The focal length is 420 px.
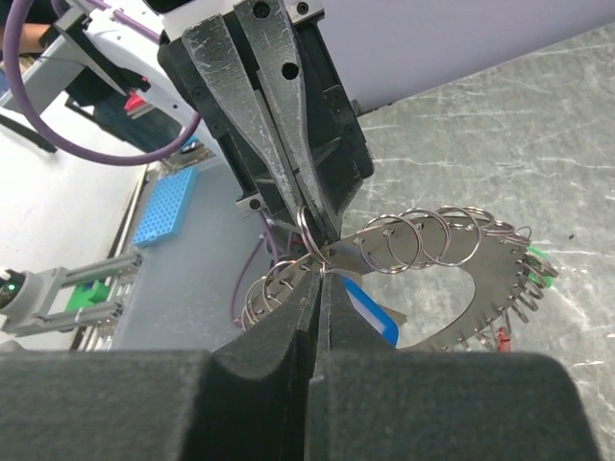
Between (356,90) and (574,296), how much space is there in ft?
1.811

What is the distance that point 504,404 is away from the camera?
0.030 meters

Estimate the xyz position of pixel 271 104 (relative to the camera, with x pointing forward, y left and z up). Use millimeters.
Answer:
(179, 15, 54)

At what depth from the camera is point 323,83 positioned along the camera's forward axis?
213mm

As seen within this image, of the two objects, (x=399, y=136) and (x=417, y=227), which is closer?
(x=417, y=227)

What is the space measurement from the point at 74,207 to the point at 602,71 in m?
2.770

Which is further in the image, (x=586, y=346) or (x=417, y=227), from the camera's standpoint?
(x=586, y=346)

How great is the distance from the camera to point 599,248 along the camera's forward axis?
17.49 inches

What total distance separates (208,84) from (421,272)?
17.00 inches

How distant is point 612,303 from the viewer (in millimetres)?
409

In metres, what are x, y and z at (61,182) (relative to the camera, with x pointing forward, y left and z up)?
(2.593, 1.470, 0.285)

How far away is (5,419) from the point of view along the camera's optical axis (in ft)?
0.105

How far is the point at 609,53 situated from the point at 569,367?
47.0 cm

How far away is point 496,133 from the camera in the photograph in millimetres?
609

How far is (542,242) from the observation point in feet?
1.587

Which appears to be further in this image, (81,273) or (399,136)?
(81,273)

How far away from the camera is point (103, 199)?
2829 millimetres

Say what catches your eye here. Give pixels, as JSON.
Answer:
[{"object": "keys", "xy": [374, 320]}]
